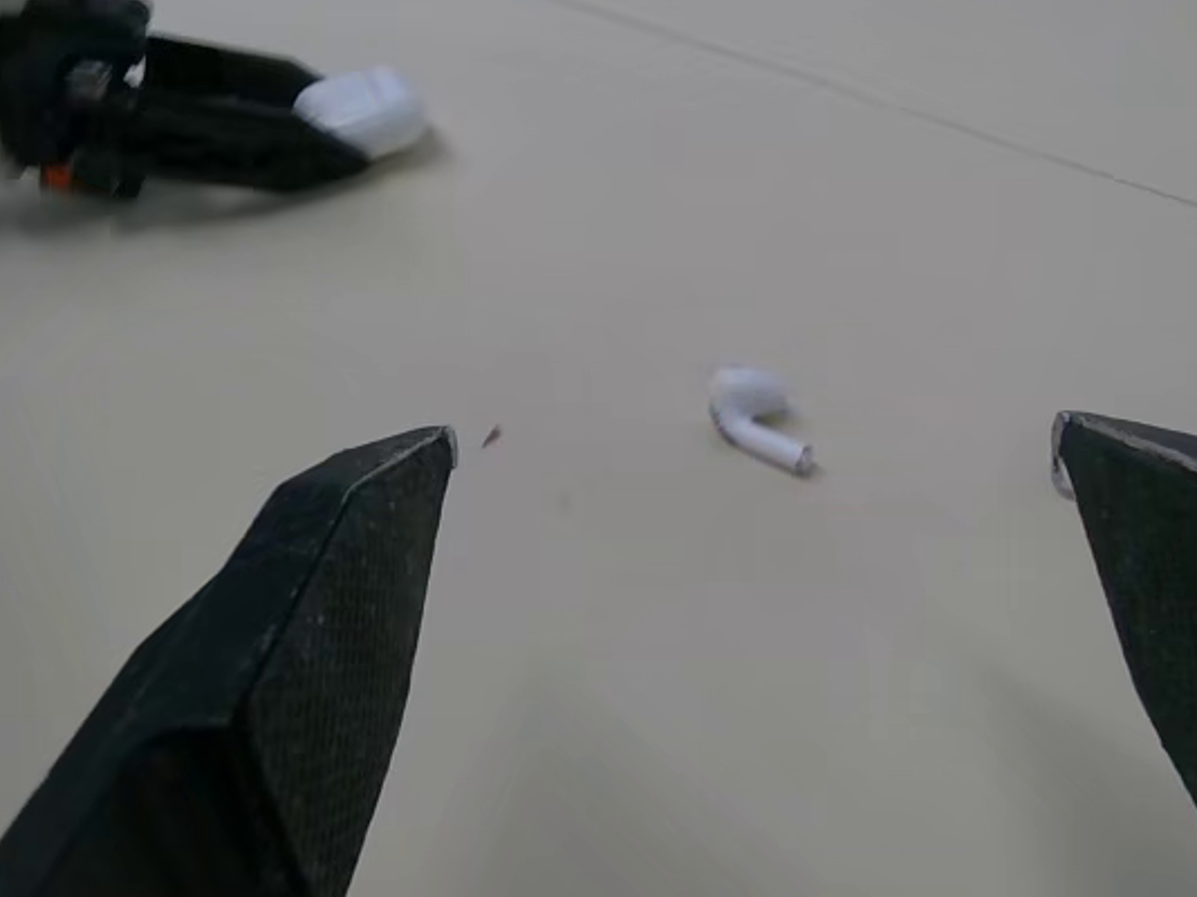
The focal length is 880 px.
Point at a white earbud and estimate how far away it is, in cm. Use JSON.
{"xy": [745, 393], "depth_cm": 20.3}
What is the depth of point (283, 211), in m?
0.29
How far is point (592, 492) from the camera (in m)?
0.19
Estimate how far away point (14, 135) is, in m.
0.26
